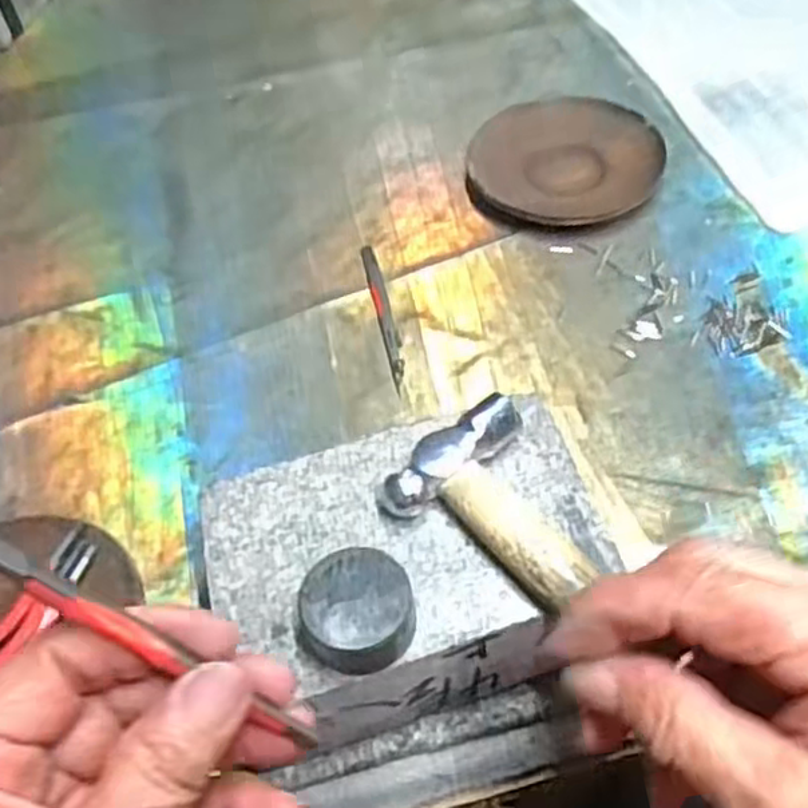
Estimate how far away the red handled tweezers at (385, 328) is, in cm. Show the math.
Edges: (365, 245), (401, 384)
Physical span across the line of sight ~ 7.9 cm
Span in pixels = sqrt((401 - 365)**2 + (384 - 245)**2) = 144 px
Focal length ~ 860 px
Distance = focal length * physical span / span in pixels = 860 * 7.9 / 144 = 47.2 cm
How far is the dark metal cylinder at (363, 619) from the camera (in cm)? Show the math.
Edges: (355, 546), (355, 675)
Physical span across the line of sight ~ 4.4 cm
Span in pixels = 675 - 546 = 129 px
Distance = focal length * physical span / span in pixels = 860 * 4.4 / 129 = 29.3 cm
